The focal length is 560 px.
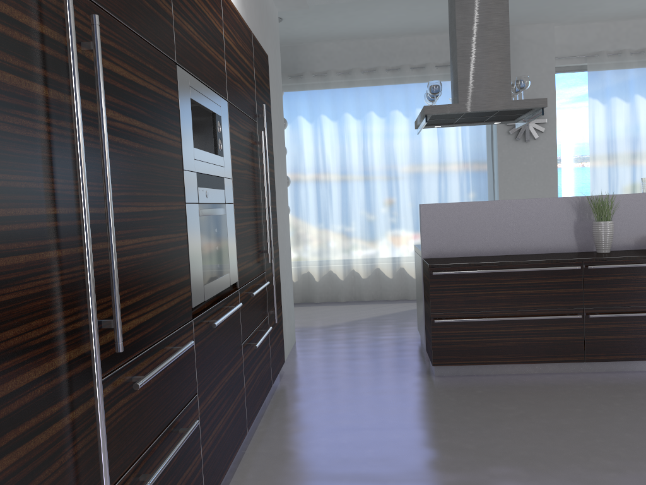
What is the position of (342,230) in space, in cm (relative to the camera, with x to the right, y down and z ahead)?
(26, -17, 754)

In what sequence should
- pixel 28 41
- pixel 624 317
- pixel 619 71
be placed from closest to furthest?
pixel 28 41 < pixel 624 317 < pixel 619 71

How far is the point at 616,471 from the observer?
2.65 meters

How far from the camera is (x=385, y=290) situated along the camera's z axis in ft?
24.9

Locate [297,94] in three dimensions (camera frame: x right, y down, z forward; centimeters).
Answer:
(-34, -199, 754)

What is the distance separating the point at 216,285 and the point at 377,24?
5258 millimetres

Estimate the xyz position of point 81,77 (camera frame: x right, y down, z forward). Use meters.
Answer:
(-0.62, -0.42, 1.42)

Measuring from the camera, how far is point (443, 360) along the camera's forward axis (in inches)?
164

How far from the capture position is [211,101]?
8.63 feet

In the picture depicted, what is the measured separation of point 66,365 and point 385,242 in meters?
6.40

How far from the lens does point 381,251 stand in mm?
7579

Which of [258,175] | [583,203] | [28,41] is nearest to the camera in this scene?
[28,41]

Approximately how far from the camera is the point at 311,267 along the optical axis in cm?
767

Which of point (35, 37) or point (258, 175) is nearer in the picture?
point (35, 37)

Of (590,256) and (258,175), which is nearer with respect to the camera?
(258,175)

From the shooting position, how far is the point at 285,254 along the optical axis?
5.14 metres

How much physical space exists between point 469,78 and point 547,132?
3.18 m

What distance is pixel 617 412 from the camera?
336cm

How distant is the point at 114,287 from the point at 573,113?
7354 millimetres

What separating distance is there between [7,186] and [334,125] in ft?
21.5

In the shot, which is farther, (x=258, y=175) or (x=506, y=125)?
(x=506, y=125)

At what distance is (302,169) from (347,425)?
187 inches

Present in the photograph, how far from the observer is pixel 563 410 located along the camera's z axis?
135 inches
